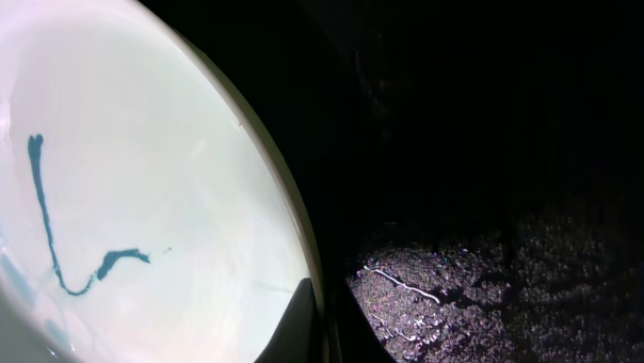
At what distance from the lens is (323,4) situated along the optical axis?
90 millimetres

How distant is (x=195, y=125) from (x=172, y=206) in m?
0.033

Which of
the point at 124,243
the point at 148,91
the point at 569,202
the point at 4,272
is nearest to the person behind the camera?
the point at 569,202

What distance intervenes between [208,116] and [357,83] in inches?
1.87

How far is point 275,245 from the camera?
113 mm

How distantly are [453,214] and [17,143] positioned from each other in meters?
0.167

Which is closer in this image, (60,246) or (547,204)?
(547,204)

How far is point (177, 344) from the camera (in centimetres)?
14.3

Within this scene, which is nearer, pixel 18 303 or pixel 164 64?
pixel 164 64

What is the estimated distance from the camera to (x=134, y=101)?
0.113 metres

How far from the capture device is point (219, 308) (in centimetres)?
13.0

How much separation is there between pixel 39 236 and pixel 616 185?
20.9 cm

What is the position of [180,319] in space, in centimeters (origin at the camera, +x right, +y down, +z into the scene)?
(-5.7, 5.6, 13.9)

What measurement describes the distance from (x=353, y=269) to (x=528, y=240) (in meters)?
0.050

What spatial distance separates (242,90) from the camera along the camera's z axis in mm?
104

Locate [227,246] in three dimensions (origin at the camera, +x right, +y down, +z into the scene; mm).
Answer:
(-33, 23, 121)

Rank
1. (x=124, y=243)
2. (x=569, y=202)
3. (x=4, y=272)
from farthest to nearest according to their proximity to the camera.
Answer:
(x=4, y=272), (x=124, y=243), (x=569, y=202)

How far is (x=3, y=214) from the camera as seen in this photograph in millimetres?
153

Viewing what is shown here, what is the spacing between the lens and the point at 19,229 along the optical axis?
15.3cm

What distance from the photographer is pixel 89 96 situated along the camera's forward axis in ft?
0.387

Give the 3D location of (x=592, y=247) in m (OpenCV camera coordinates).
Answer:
(0.068, 0.016, 0.088)

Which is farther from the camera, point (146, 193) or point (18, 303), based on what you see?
point (18, 303)

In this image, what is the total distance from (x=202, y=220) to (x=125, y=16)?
0.228 ft
